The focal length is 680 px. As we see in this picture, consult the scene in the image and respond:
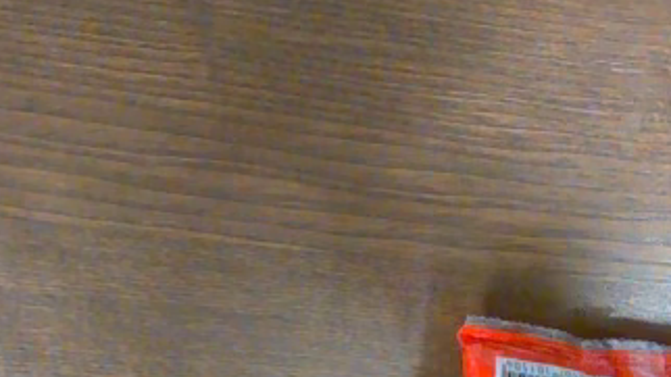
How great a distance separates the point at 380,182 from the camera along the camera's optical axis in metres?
0.233

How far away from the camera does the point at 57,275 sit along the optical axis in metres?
0.225

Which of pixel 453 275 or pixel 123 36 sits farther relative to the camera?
pixel 453 275

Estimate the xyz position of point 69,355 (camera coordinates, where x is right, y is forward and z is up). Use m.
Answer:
(-0.093, 0.231, -0.058)

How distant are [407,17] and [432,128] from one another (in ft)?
0.124

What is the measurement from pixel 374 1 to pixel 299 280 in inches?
3.84

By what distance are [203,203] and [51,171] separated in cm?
5.1

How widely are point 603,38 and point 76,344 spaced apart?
209 mm

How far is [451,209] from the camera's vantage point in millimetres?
238

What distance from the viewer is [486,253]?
0.242m

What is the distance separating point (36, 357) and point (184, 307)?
5.4 centimetres

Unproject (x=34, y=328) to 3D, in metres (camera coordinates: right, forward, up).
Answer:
(-0.104, 0.227, -0.048)

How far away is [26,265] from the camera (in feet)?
0.733

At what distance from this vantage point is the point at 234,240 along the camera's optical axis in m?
0.231

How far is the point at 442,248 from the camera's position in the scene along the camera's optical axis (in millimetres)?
240

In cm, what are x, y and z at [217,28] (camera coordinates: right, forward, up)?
(-3.8, 21.8, 5.2)

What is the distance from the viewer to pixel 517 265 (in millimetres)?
245

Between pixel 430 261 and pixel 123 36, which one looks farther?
pixel 430 261

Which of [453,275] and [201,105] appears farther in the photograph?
[453,275]

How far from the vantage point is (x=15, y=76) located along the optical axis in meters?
0.213

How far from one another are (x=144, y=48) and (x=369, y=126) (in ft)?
0.256
